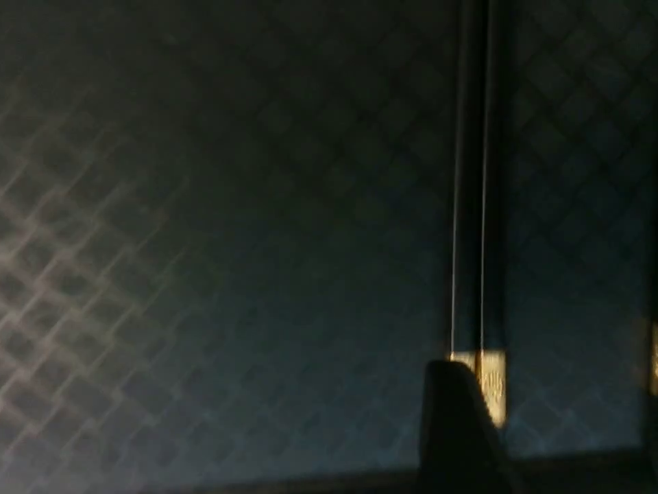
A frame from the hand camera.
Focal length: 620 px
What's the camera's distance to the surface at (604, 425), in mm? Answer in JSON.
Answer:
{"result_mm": 177}
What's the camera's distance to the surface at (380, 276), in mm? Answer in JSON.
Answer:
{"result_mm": 163}
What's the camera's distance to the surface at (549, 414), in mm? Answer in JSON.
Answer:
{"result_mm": 174}
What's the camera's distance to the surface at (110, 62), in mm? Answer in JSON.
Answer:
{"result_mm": 146}
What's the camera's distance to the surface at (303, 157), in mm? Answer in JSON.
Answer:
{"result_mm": 155}
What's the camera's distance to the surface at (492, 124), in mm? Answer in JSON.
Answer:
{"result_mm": 158}
